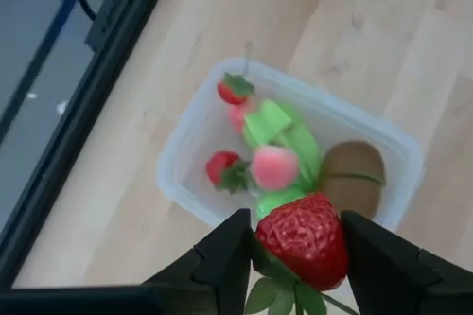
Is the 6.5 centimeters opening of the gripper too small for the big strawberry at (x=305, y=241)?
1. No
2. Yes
1

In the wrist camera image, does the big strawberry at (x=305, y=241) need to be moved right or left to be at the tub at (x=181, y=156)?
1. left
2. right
1

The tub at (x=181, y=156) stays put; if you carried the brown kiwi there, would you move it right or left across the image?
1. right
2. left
2

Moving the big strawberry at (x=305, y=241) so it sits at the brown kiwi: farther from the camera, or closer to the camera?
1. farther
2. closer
1

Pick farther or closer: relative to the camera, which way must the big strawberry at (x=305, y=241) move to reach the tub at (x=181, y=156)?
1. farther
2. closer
1

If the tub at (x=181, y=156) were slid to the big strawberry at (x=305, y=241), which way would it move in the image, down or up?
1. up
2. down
2

